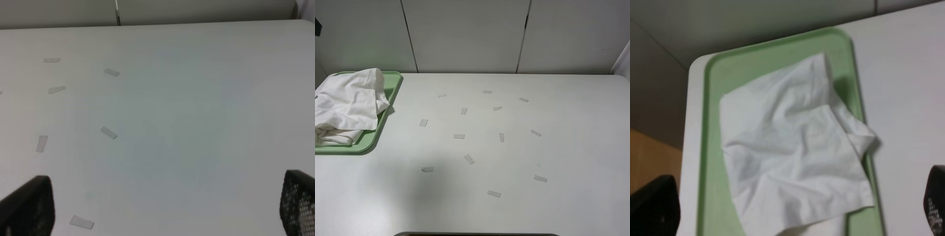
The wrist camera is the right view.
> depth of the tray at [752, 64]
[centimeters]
Close to 53.2 centimeters.
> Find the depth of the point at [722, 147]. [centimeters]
Its depth is about 41.9 centimeters.
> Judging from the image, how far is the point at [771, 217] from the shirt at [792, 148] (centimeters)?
About 9.3 centimeters, straight-line.
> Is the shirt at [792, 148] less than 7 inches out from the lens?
no
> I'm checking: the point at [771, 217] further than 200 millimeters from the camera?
yes
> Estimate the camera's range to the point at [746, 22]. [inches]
20.7 inches, roughly.
